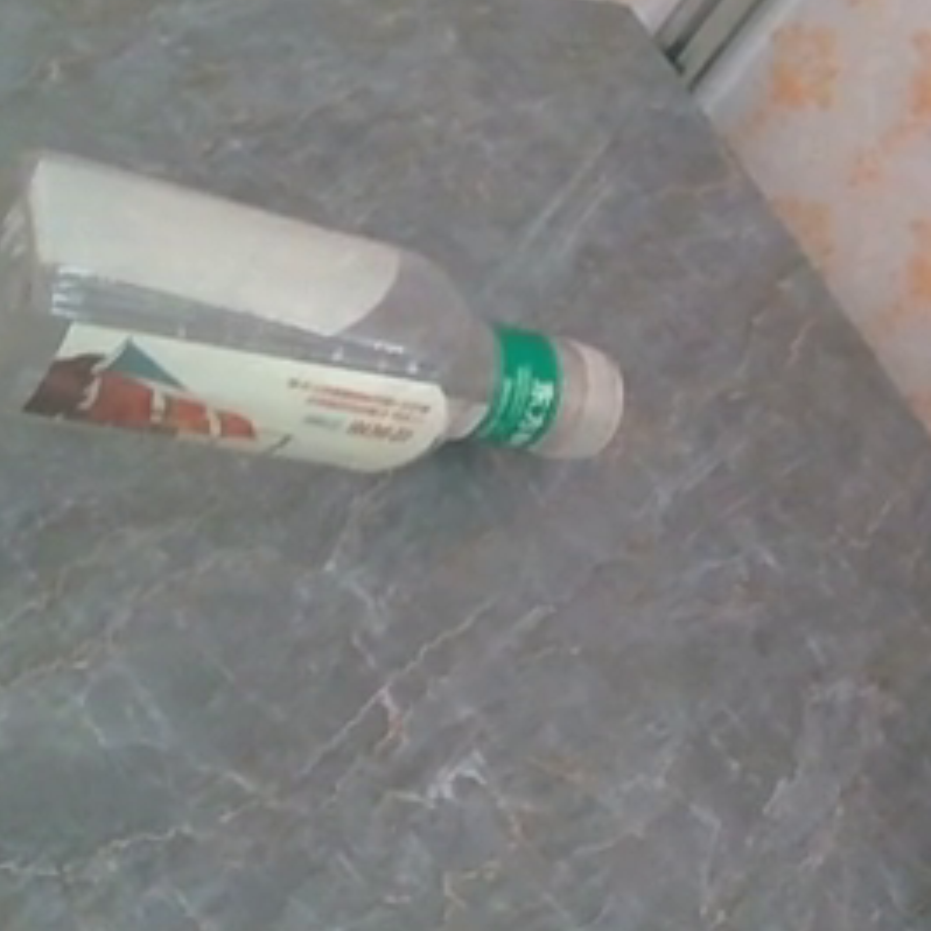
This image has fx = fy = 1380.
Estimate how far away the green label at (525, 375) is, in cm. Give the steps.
True span ≈ 3.8 cm
Opposite edges: (511, 447), (534, 334)
Span in pixels = √((534 - 511)² + (447 - 334)²) = 115 px
Depth = focal length × true span / span in pixels = 1380 × 3.8 / 115 = 45.6 cm
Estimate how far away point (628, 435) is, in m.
0.536
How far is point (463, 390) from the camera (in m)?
0.419
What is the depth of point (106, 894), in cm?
32.2
